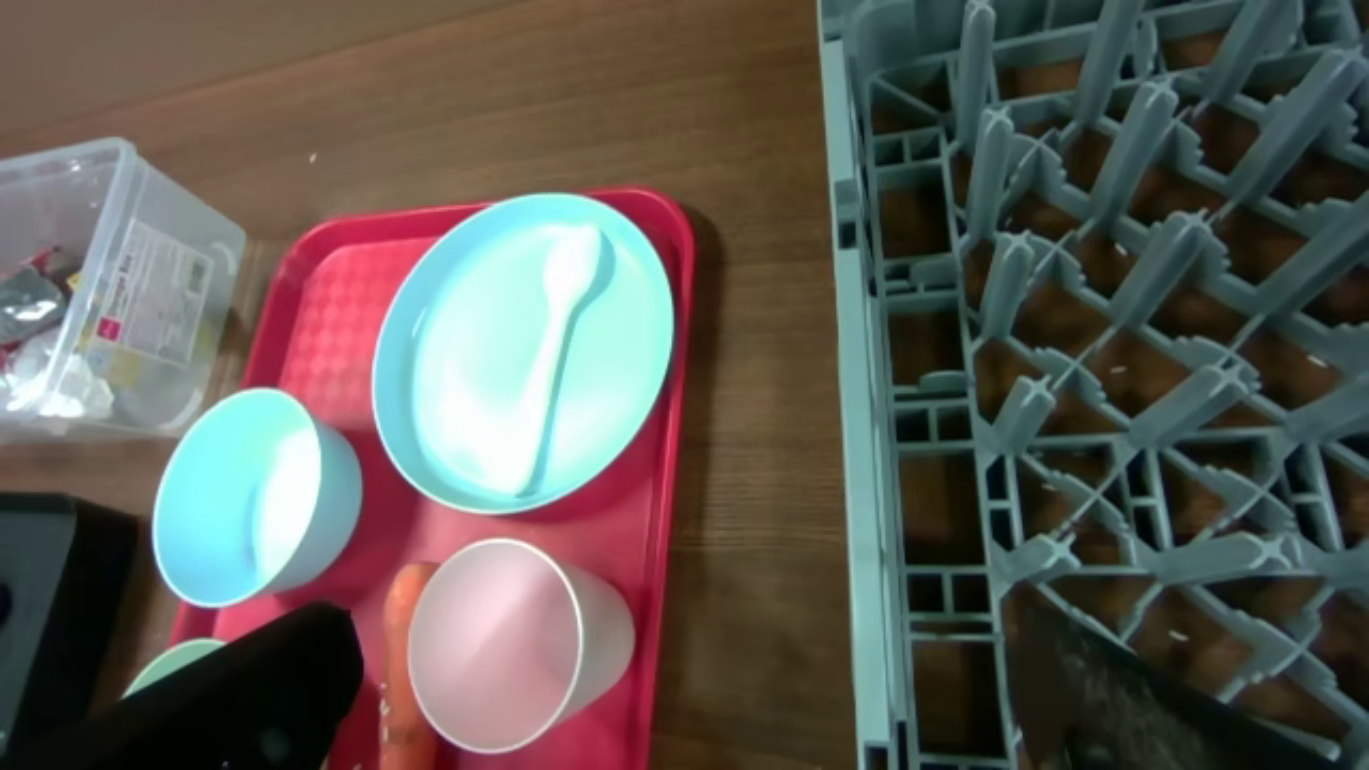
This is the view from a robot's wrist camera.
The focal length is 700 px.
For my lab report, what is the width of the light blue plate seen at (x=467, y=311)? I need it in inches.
My estimate is 7.3 in.
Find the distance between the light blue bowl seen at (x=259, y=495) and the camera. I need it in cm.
42.6 cm.
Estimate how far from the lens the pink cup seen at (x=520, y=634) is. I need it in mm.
About 325 mm from the camera.
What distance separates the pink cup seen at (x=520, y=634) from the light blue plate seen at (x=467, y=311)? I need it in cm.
I'd say 19.1 cm.
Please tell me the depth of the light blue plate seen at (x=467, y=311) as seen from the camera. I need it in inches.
About 16.3 in.
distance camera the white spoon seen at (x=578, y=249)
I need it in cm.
Somewhere near 39.5 cm.
